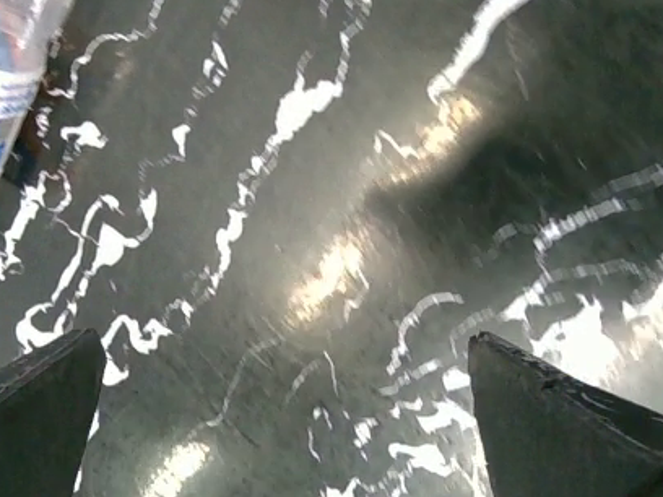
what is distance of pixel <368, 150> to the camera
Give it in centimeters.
Around 22.2 cm
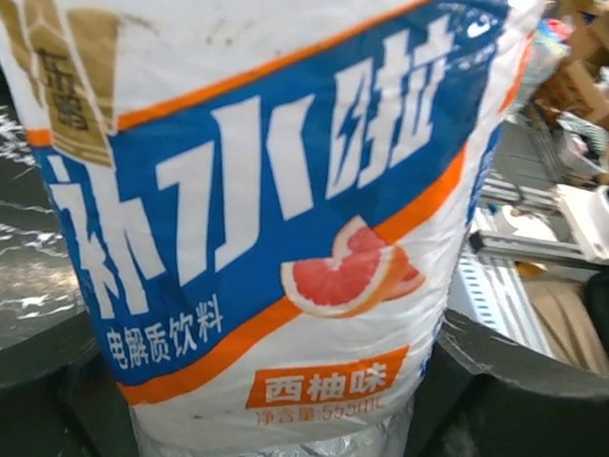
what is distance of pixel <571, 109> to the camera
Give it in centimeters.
Around 329.7 cm
